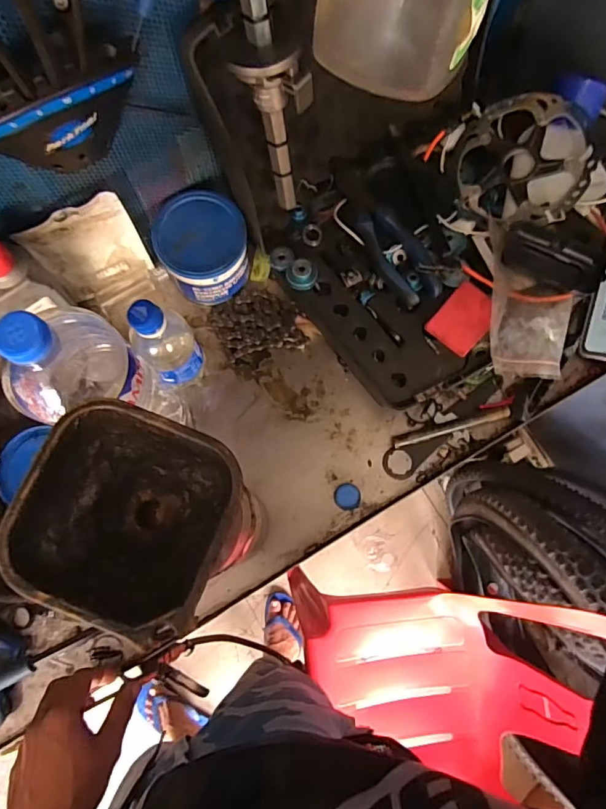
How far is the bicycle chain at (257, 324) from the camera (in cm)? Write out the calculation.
Edges: (217, 340), (298, 310)
True size ≈ 10.9 cm
Size in the image = sqrt((298 - 217)^2 + (340 - 310)^2) = 86 px
Focal length ≈ 470 px
Depth = focal length * true size / size in the image = 470 * 10.9 / 86 = 59.6 cm
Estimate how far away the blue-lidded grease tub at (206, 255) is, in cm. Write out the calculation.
Edges: (199, 190), (200, 305)
True size ≈ 13.9 cm
Size in the image = sqrt((200 - 199)^2 + (305 - 190)^2) = 115 px
Depth = focal length * true size / size in the image = 470 * 13.9 / 115 = 56.8 cm
